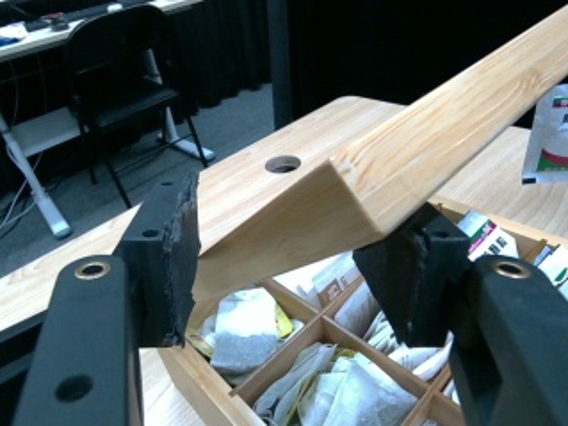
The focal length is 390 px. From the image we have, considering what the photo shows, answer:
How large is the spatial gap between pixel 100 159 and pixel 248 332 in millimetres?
2201

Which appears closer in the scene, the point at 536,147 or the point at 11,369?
the point at 11,369

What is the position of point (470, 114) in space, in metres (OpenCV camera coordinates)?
(0.039, -0.020, 0.084)

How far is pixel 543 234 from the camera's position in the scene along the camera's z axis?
268 mm

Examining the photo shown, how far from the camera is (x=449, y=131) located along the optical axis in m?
0.080

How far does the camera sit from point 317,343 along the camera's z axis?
0.223m

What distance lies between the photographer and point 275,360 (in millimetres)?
209

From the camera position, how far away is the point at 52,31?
1512 mm

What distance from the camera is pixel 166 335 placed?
0.274ft

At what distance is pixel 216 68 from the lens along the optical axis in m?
2.606

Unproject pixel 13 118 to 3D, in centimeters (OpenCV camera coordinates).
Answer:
(-135.9, -47.5, 182.7)

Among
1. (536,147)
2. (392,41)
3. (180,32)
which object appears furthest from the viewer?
(180,32)

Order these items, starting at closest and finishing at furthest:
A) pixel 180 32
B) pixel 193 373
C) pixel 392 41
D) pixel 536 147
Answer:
1. pixel 193 373
2. pixel 536 147
3. pixel 392 41
4. pixel 180 32

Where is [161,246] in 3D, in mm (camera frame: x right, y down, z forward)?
(-25, 7, 77)

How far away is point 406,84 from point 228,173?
0.633 metres

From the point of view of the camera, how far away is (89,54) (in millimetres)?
1352

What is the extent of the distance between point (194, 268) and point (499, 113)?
0.084 metres

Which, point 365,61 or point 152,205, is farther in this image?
point 365,61

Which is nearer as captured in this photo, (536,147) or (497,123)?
(497,123)

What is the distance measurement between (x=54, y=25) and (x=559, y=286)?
1934mm

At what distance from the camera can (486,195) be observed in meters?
0.434

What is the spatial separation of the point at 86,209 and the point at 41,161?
0.455 m

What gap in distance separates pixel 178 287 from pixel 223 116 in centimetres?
260.5
